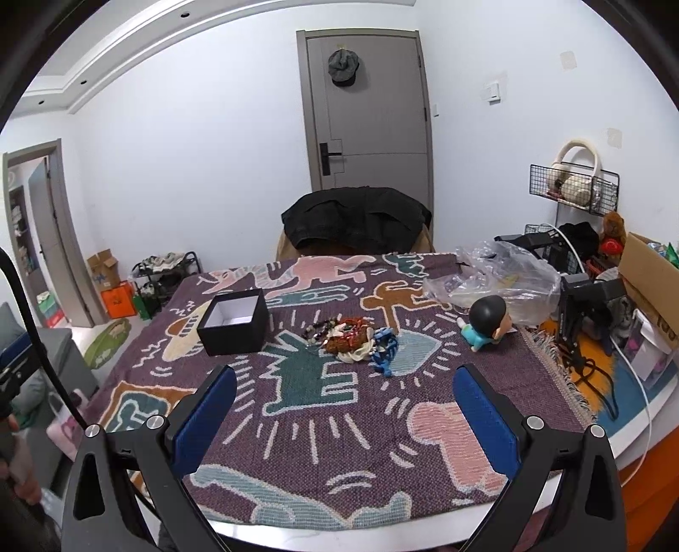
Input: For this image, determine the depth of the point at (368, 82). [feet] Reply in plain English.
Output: Measured from the camera, the point at (368, 82) is 4.5 feet away.
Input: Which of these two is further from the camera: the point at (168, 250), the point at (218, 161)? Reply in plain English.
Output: Between the point at (168, 250) and the point at (218, 161), the one lying at greater depth is the point at (168, 250).
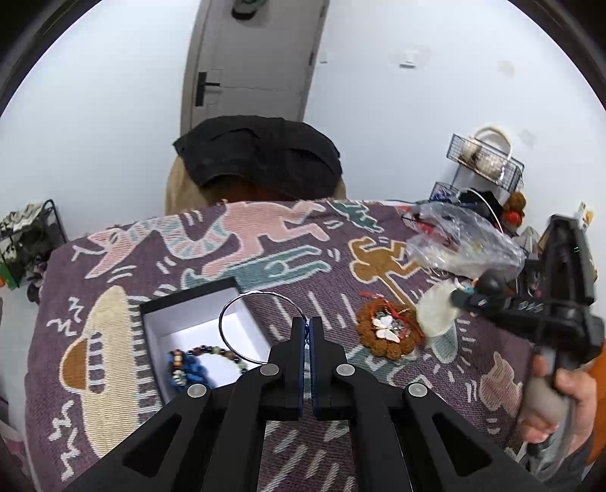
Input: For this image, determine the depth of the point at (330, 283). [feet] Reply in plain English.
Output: Measured from the camera, the point at (330, 283) is 1.1 feet away.
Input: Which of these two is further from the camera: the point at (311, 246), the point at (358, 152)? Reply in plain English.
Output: Between the point at (311, 246) and the point at (358, 152), the one lying at greater depth is the point at (358, 152).
